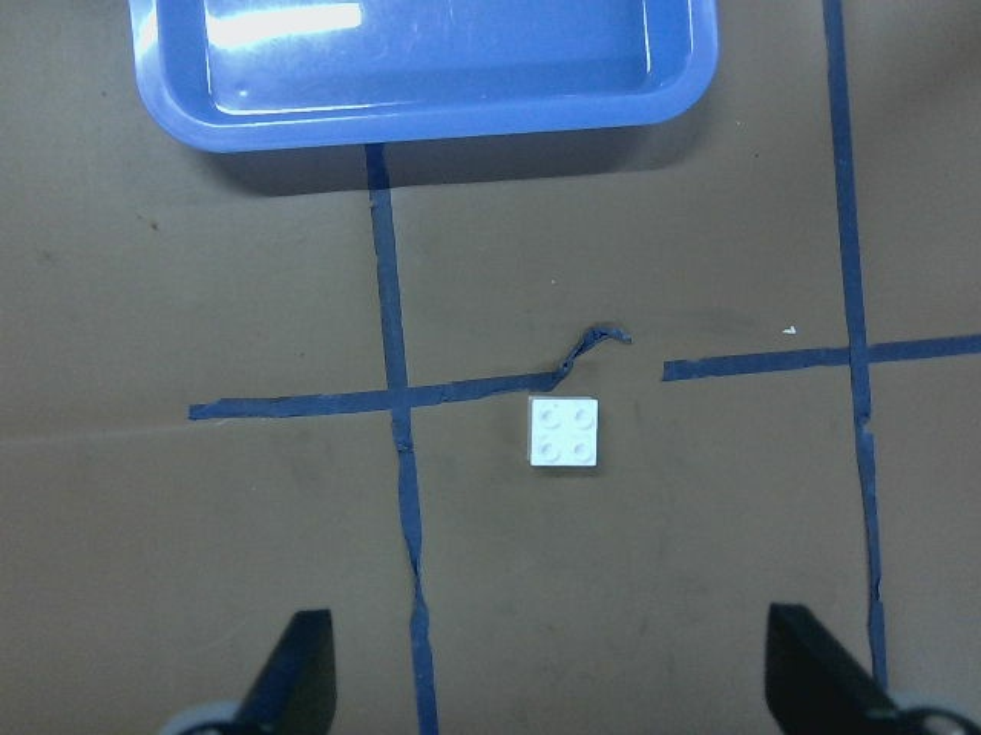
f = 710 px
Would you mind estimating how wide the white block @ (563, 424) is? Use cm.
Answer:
3.3 centimetres.
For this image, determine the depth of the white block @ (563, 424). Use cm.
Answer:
34.1 centimetres.
